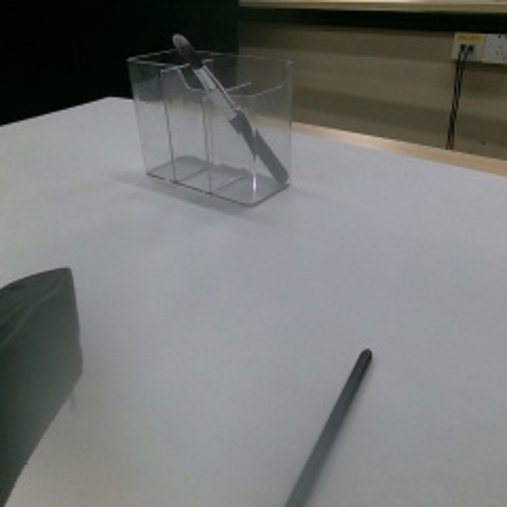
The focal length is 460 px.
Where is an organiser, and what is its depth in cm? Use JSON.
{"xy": [210, 125], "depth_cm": 34.3}
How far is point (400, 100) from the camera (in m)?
1.466
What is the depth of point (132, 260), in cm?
29.7
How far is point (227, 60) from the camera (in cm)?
37.8
